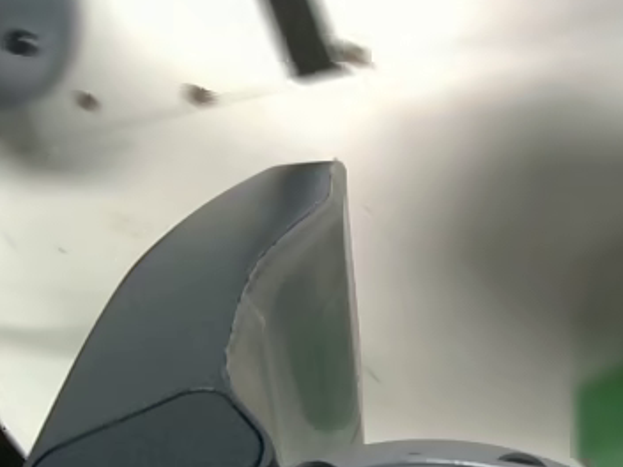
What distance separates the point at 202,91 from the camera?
264mm

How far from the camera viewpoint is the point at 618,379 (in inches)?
10.81

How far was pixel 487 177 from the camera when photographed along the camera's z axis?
0.25 m

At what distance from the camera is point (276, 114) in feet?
0.85

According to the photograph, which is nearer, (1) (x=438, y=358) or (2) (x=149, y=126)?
(2) (x=149, y=126)

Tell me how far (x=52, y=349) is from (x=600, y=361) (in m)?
0.28

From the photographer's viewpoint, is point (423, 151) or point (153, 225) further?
point (153, 225)

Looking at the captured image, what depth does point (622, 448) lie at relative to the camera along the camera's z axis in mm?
249

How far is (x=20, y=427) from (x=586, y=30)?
40.5 cm

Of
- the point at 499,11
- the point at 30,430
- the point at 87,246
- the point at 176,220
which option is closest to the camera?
the point at 499,11

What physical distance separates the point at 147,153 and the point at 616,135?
0.592ft

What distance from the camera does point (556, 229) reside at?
0.25 m

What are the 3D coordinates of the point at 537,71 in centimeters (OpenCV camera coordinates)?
(7.3, -5.3, 22.1)

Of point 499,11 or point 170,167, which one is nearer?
point 499,11

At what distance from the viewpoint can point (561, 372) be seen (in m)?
0.29

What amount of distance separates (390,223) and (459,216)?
27 mm

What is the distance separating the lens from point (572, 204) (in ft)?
0.80

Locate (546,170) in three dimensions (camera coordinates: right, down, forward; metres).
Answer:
(0.082, -0.022, 0.239)

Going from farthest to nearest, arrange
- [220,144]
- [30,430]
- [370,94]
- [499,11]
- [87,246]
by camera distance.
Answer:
[30,430]
[87,246]
[220,144]
[370,94]
[499,11]

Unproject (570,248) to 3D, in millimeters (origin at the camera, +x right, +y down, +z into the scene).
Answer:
(97, 6, 254)

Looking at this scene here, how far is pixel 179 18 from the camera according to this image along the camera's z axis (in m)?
0.25

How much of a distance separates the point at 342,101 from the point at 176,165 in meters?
0.08

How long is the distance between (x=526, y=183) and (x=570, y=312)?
0.06 metres
